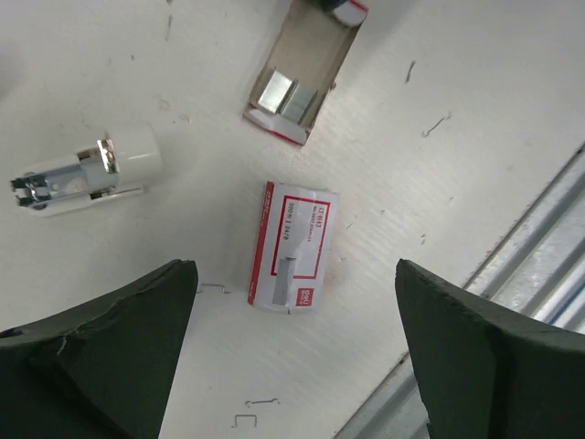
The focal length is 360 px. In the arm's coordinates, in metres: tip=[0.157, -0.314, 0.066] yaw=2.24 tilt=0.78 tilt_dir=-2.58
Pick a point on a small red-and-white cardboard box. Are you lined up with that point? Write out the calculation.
Small red-and-white cardboard box: pixel (313, 43)
Spot straight below the gripper: (286, 249)
Gap right in the picture ~ 0.016 m
Gap up in the picture ~ 0.111 m
Picture right, in the arm's axes = (cos(yaw), sin(yaw)) = (cos(2.24), sin(2.24)) = (-0.620, 0.784)
Picture up, in the arm's axes = (-sin(yaw), cos(yaw)) = (-0.784, -0.620)
Move = gap right * picture right + gap up * picture up = 0.016 * (-0.620, 0.784) + 0.111 * (-0.784, -0.620) = (-0.097, -0.056) m
Target = tip + move = (0.157, -0.314) + (-0.097, -0.056) = (0.060, -0.370) m
Length of the move = sqrt((-0.097)**2 + (-0.056)**2) = 0.112 m
Lined up (within 0.02 m)? 0.112 >= 0.02, so no
